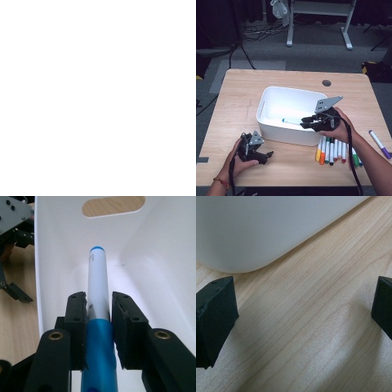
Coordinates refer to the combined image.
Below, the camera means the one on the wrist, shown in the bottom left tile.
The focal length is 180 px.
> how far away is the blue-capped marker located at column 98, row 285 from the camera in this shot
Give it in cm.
12.0 cm
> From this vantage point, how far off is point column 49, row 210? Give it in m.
0.196 m
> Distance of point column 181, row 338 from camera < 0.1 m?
no
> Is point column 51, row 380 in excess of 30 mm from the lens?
yes
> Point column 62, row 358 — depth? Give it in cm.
5.5 cm
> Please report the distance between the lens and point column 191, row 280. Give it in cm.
24.7 cm
